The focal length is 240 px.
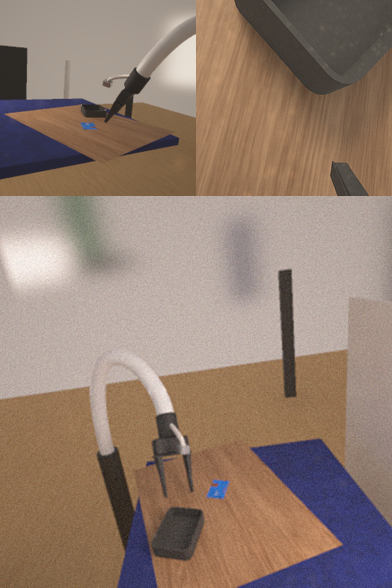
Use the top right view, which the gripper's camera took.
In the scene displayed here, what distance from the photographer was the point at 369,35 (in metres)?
0.205

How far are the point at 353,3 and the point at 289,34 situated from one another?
0.088 metres

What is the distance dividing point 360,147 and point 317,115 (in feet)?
0.134

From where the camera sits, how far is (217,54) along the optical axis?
157mm

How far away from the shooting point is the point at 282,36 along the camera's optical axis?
0.153 m

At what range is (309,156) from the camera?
0.548ft

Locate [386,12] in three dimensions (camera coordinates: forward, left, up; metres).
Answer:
(0.218, -0.079, 0.074)

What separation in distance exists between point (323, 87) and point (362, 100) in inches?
1.79

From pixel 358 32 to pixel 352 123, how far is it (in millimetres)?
74

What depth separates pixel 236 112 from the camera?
0.505 ft

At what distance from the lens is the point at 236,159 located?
148 millimetres

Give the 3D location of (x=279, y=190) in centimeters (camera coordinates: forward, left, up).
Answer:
(15.5, 0.9, -6.0)

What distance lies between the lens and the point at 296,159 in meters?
0.163

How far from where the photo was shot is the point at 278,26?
148 mm

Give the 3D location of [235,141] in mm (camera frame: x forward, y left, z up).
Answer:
(150, 37, -28)

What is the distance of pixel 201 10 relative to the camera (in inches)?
6.24
